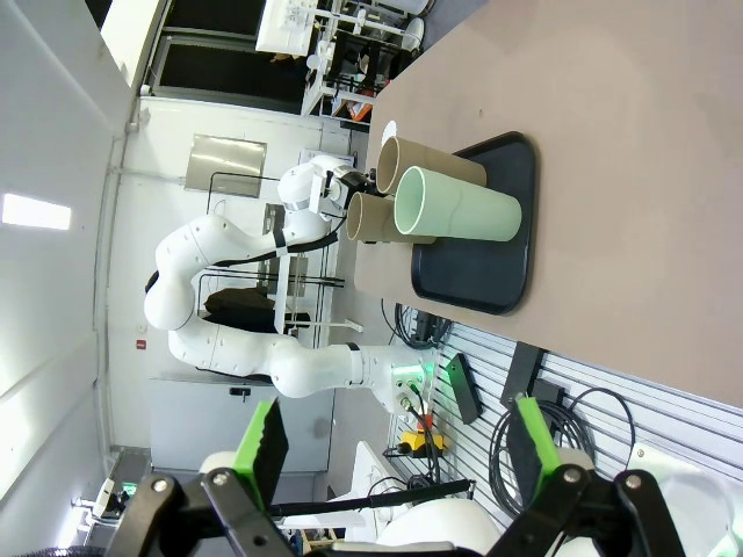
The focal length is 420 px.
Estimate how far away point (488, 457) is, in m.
0.786
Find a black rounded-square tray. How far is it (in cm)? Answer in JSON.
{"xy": [481, 275], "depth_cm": 62.6}
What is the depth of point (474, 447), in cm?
83.5
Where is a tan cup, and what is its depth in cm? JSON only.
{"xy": [401, 153], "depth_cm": 55.6}
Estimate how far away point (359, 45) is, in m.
2.981
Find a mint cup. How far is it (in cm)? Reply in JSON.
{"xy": [437, 203], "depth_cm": 48.1}
